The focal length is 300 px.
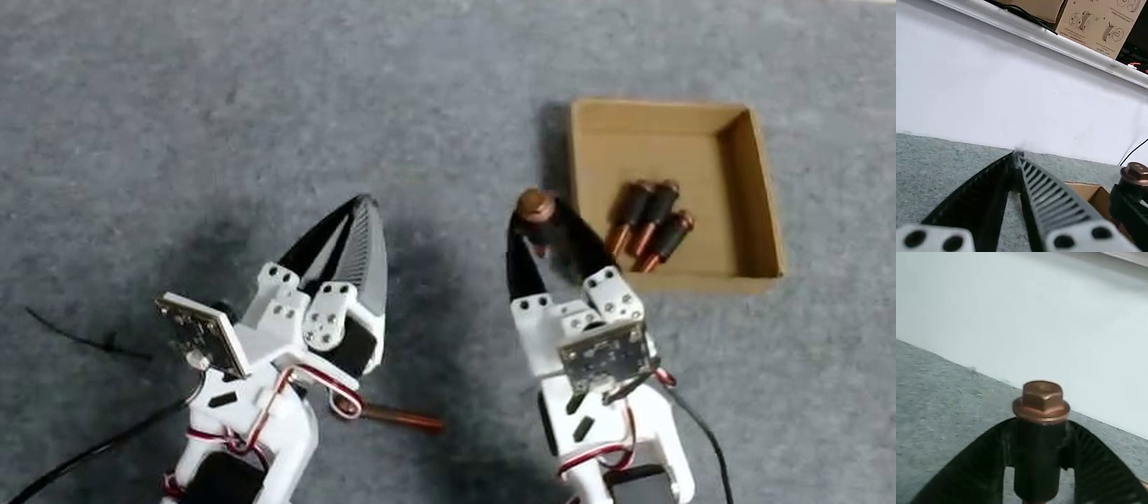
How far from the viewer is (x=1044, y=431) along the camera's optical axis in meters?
0.103

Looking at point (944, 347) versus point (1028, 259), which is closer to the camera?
point (1028, 259)

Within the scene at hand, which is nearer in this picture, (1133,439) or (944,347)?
(1133,439)

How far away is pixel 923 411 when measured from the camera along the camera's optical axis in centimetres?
40.1

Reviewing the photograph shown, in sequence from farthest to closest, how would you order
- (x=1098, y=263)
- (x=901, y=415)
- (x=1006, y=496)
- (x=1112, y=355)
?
1. (x=1112, y=355)
2. (x=1098, y=263)
3. (x=901, y=415)
4. (x=1006, y=496)

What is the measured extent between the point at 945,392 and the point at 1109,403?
0.824ft

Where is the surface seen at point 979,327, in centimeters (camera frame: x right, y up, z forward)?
(-7.1, 8.4, 51.9)

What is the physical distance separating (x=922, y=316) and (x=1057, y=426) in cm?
49.9

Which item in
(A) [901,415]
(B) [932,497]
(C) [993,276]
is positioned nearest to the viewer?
(B) [932,497]

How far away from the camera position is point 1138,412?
1.523ft

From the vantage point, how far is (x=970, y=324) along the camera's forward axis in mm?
523

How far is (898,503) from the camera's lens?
27.3 cm

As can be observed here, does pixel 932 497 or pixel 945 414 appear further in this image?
pixel 945 414

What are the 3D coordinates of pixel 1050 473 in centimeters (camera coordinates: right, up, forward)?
(1.1, -3.5, 11.3)

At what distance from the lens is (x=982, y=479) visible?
0.294ft

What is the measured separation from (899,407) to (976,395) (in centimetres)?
10.8

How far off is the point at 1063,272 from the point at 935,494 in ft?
1.345

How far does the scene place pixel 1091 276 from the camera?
42.7cm

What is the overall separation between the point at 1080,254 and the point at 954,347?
0.865ft

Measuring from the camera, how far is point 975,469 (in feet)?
0.305

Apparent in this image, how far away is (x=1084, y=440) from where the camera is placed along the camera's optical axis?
0.363ft

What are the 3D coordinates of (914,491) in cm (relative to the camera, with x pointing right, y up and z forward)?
(-9.5, -10.1, 28.8)

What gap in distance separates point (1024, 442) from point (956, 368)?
44.2cm
